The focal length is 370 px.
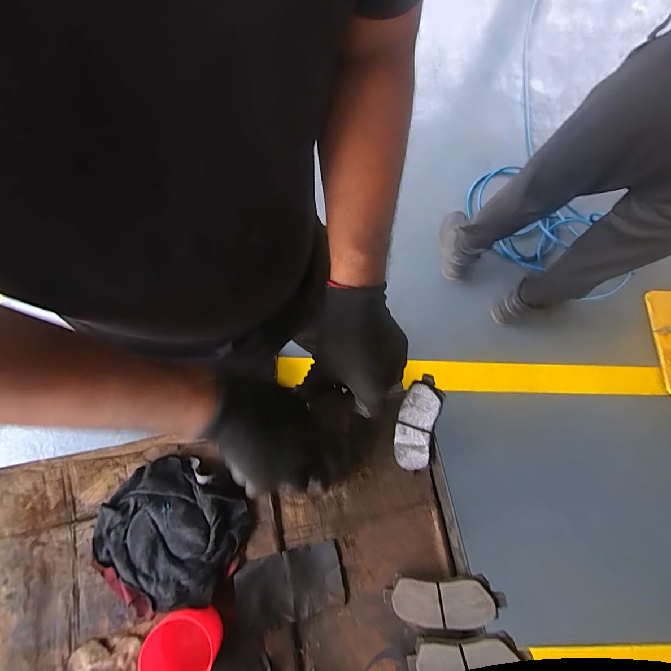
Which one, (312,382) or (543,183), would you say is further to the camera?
(543,183)

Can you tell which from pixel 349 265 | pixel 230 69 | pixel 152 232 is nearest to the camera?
pixel 230 69

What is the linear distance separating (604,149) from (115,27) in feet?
3.08

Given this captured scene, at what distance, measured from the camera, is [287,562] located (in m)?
0.42

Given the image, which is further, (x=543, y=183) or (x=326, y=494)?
(x=543, y=183)

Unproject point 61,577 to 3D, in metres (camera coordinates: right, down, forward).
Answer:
(-0.298, 0.264, 0.404)

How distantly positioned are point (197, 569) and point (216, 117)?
0.43m

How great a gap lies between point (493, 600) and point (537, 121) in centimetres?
202.0

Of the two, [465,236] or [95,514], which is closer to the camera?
[95,514]

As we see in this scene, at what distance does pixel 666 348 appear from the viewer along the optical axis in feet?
5.09

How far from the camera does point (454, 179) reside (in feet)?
5.43

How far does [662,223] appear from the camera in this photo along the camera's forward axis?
788mm

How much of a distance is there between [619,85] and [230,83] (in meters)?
0.88

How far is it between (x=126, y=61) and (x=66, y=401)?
0.720 feet

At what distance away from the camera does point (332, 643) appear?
417 millimetres

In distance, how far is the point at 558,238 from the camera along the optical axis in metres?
1.47

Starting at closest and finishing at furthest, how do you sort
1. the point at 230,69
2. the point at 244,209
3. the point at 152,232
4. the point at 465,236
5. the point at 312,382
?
the point at 230,69
the point at 152,232
the point at 244,209
the point at 312,382
the point at 465,236

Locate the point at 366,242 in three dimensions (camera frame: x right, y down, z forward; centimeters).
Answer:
(2.8, -8.6, 34.3)

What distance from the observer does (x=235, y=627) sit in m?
0.40

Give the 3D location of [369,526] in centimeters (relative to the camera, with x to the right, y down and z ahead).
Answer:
(4.0, 22.8, 44.4)

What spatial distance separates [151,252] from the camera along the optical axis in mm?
252

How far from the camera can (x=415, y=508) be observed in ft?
1.47

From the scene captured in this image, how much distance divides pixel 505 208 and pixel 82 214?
1.10m
